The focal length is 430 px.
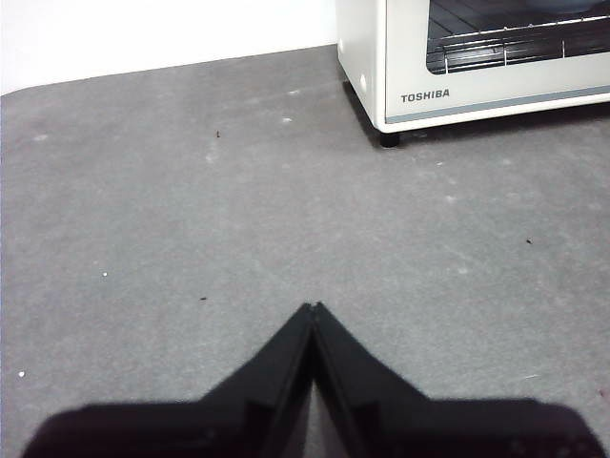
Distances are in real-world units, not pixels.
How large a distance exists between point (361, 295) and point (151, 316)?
0.429 feet

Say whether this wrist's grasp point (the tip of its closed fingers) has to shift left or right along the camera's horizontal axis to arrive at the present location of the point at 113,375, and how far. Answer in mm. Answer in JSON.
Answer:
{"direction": "left", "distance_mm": 109}

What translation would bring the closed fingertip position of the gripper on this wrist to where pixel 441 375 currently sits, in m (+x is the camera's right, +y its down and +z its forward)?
(0.064, 0.043, 0.095)

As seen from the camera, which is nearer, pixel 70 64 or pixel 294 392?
pixel 294 392

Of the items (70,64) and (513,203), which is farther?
(70,64)

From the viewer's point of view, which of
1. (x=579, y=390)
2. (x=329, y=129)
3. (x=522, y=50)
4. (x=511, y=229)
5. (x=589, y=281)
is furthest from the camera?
(x=329, y=129)

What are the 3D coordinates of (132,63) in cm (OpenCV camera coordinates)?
(-27.1, -25.1, 65.8)

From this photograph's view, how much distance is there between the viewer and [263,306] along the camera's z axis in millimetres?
266

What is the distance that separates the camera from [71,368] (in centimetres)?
24.3

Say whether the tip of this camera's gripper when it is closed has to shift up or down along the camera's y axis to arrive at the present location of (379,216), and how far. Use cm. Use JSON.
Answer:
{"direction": "up", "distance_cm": 4.0}

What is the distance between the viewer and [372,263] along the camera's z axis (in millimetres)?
287

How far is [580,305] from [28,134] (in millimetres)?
578

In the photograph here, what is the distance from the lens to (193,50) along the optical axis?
2.167 ft

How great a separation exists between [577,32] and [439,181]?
0.161m

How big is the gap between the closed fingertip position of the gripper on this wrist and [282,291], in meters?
0.153

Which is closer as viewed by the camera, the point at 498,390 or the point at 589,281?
the point at 498,390

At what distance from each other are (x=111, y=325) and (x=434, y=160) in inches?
11.23

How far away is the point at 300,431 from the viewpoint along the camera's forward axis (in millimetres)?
103

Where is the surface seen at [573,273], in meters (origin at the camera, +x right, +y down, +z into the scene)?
(0.158, 0.026, 0.263)

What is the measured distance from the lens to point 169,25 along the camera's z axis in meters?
0.635

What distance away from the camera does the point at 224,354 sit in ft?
0.790

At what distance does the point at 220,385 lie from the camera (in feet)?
0.277

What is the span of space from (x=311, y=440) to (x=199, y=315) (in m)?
0.106

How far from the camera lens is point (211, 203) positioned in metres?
0.362

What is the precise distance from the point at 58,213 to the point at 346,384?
36.6cm

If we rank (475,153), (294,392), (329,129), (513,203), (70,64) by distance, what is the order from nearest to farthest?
(294,392)
(513,203)
(475,153)
(329,129)
(70,64)

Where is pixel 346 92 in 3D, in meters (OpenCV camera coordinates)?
(0.042, -0.167, 0.525)
